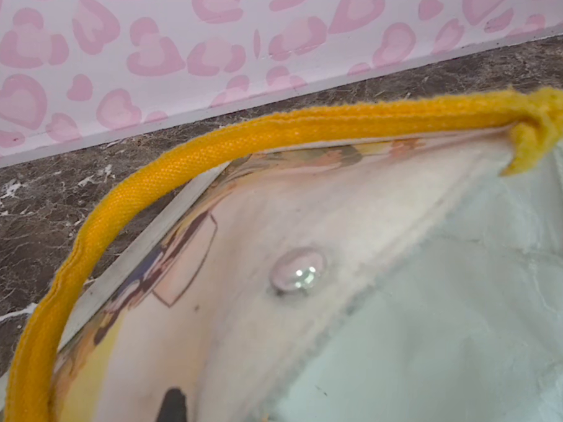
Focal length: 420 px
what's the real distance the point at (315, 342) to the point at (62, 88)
49.8 cm.
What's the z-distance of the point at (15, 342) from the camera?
34.0 cm.
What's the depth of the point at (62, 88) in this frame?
46.0 cm.
